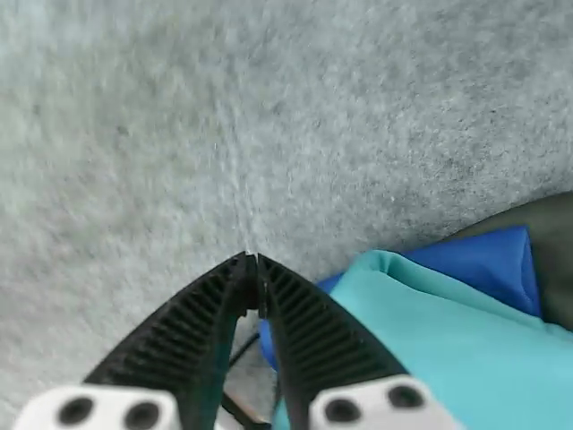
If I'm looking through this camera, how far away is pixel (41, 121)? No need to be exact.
Roughly 21 centimetres.
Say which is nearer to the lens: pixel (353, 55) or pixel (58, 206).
Pixel (353, 55).
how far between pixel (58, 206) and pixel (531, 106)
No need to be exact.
Roughly 26 centimetres.
